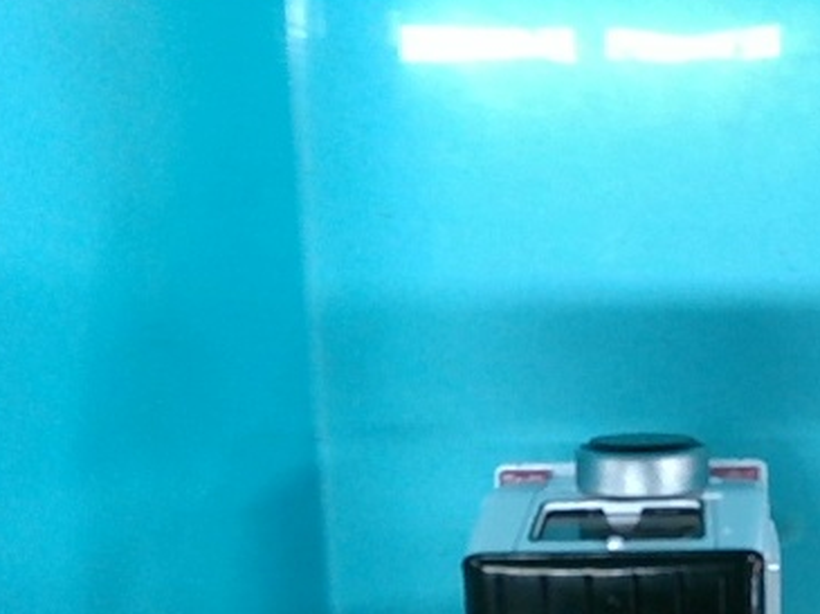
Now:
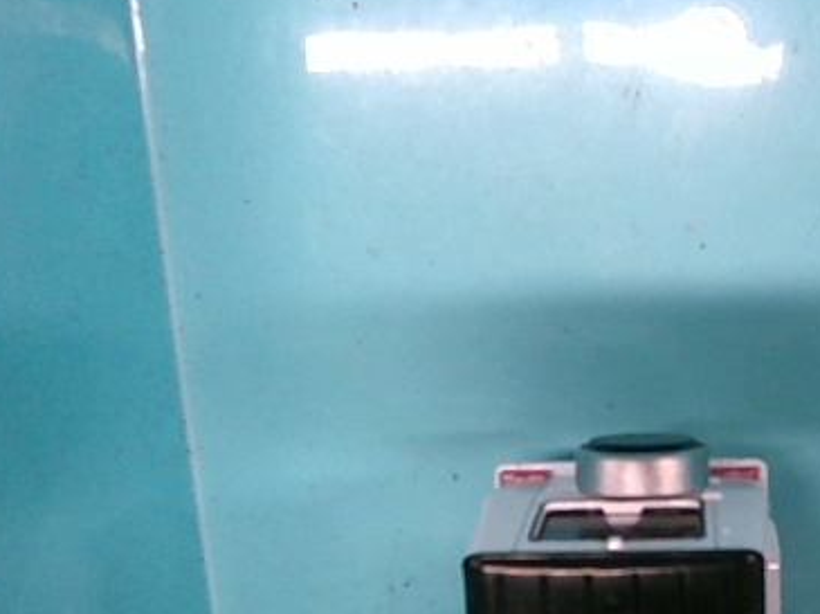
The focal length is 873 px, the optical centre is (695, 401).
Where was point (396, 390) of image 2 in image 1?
[509, 390]
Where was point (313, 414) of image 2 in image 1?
[431, 411]
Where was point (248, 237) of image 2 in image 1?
[382, 248]
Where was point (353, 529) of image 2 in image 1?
[462, 516]
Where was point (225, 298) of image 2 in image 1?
[358, 302]
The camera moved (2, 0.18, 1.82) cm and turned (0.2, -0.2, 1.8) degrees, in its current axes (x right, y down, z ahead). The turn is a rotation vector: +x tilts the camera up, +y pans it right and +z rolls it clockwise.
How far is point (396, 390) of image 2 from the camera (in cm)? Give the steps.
Match in image 1: (509, 390)
Lens distortion: small
With the camera's turn undone = (509, 390) rotated by (-0.2, 0.2, -1.8) degrees = (512, 399)
Shift in x = 512 − 396 = 116 px
Pixels from centre = 512 − 695 = -183 px
Depth = (focal length × move right − pixels from centre × move ahead) ÷ shift = (873 × 2 − (-183) × 1.82) ÷ 116 = (1746 − (-333.06)) ÷ 116 = 2079.06 ÷ 116 = 17.9 cm
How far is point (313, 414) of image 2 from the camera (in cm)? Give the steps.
Match in image 1: (431, 411)
Lens distortion: small
With the camera's turn undone = (431, 411) rotated by (-0.2, 0.2, -1.8) degrees = (435, 422)
Shift in x = 435 − 313 = 122 px
Pixels from centre = 435 − 695 = -260 px
Depth = (focal length × move right − pixels from centre × move ahead) ÷ shift = (873 × 2 − (-260) × 1.82) ÷ 122 = (1746 − (-473.2)) ÷ 122 = 2219.2 ÷ 122 = 18.2 cm
